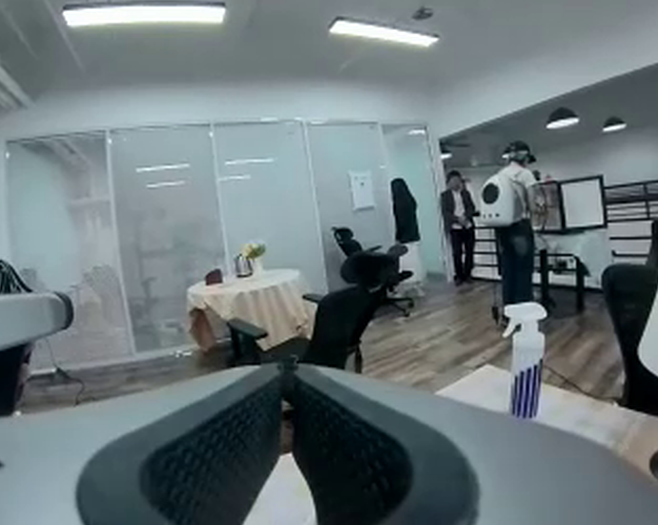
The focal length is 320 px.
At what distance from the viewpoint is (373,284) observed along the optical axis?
4.472ft

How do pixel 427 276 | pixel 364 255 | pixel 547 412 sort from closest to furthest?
1. pixel 547 412
2. pixel 364 255
3. pixel 427 276

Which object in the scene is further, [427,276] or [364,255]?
[427,276]

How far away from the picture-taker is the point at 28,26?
179.4 centimetres

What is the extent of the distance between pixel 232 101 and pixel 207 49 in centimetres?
72.9

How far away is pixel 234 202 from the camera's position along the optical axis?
3308 mm

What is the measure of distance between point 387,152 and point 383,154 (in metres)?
0.099

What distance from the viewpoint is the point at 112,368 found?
2747 millimetres

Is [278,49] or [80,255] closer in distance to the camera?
[80,255]

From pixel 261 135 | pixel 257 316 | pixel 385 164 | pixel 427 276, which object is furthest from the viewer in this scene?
pixel 427 276

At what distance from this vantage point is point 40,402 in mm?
1957

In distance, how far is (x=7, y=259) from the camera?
2.249m

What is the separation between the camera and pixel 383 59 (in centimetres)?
411.4

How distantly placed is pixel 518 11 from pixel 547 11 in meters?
0.388

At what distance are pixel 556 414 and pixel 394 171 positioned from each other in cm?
403.7

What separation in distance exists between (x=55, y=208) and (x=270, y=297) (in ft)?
7.850

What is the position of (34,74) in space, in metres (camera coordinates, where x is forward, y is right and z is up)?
(2.132, -3.089, 1.907)

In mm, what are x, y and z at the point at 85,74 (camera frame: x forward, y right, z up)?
(2406, -2571, 1946)

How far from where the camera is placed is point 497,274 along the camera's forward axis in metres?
4.552

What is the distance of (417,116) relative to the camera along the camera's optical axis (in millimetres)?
4442

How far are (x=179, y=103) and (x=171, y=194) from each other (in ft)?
3.344

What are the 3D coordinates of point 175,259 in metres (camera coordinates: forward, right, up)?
(3.080, -1.589, 0.003)

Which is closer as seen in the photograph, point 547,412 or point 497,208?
point 547,412
